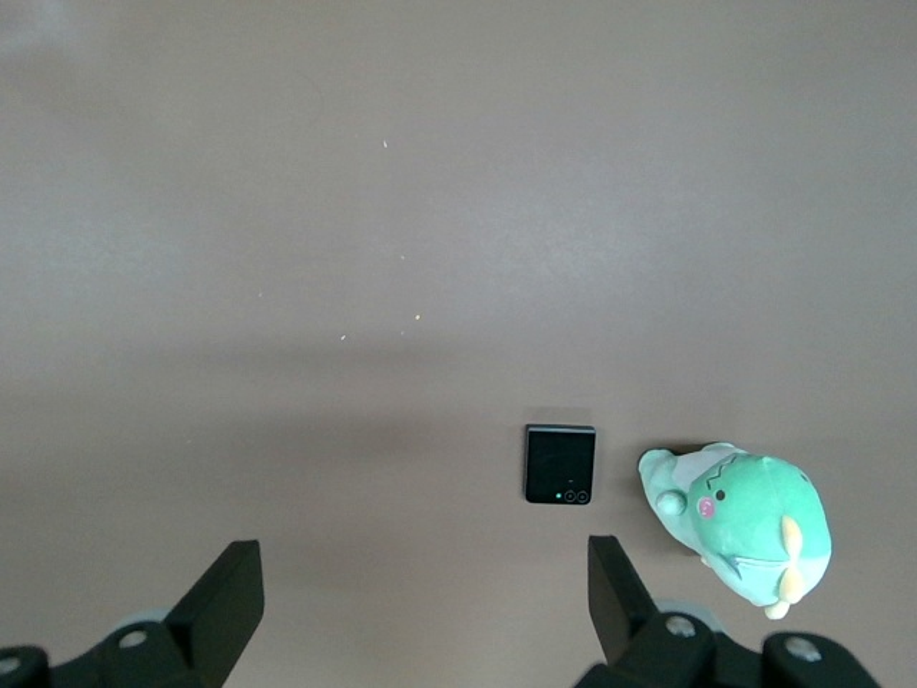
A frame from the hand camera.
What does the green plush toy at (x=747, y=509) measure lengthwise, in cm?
14.9 centimeters
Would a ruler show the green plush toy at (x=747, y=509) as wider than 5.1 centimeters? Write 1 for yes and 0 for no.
1
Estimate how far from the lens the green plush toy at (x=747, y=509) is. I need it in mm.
421 millimeters
